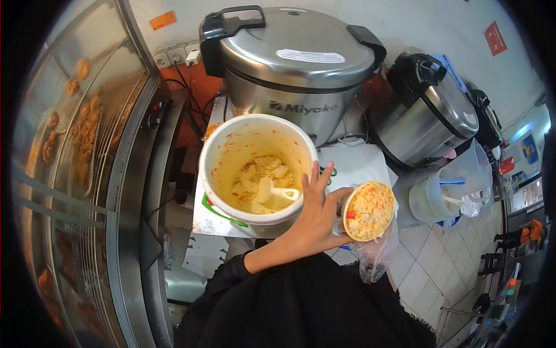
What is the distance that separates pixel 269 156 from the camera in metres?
0.49

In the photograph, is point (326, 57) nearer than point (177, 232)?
Yes

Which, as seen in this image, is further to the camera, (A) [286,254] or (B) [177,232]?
(B) [177,232]

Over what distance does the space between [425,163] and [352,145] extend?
29.2 centimetres

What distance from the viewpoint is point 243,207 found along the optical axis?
1.610ft

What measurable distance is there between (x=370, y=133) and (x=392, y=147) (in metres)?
0.11

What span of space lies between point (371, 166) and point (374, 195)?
0.41 metres

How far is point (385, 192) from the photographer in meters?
0.23

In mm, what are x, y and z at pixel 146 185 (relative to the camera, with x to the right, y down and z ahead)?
(-481, 39, 487)

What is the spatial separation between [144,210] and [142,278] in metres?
0.25

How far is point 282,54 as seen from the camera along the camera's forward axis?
254 mm

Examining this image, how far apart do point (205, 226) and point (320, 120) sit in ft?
1.50

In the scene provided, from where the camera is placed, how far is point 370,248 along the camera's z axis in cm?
24.1

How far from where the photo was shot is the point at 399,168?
611 millimetres

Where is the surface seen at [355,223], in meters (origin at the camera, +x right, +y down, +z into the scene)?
(0.100, 0.069, 0.231)

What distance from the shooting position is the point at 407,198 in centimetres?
56.1

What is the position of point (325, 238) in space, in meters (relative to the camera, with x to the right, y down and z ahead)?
(0.058, 0.091, 0.238)

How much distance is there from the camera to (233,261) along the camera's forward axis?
299mm

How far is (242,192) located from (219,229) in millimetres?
137

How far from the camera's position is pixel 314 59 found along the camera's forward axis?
0.841 feet
